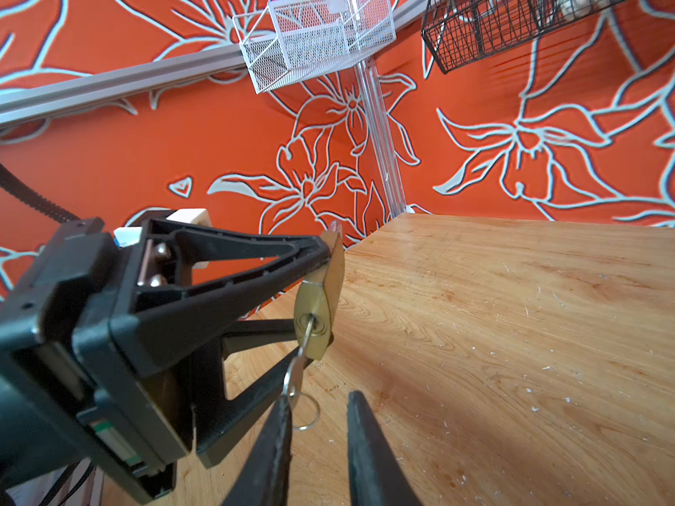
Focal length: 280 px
### Give me the range from the camera to point <431, 109>. Tell me briefly.
The distance between the lens and point <431, 109> is 0.615 metres.

### So is point <458, 139> further from the camera than 0.4 metres, would you say? Reply YES or NO.
YES

### Could you estimate how far point <139, 207> is from the camera? Tell me briefly.
The image puts point <139, 207> at a depth of 0.465 metres.

### What distance separates point <657, 248> from point <321, 156>? Tell me briefly.
The distance separating point <657, 248> and point <321, 156> is roughly 0.557 metres.

### How far away does point <524, 185> sit from the point where this was shot? Tell me briefly.
From the lens, point <524, 185> is about 0.545 metres away.

### Compared with point <657, 248>, is point <187, 319> closer to the camera? Reply YES or NO.
YES

